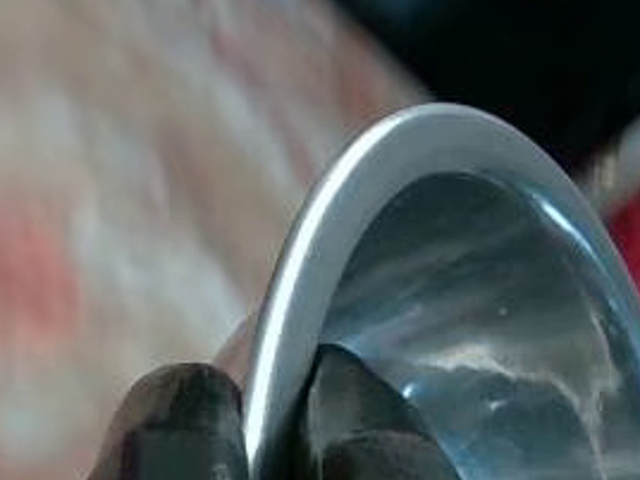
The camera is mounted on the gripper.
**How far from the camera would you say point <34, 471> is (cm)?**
22.4cm

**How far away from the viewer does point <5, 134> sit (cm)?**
32.4cm

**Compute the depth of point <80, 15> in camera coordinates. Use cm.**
44.9cm

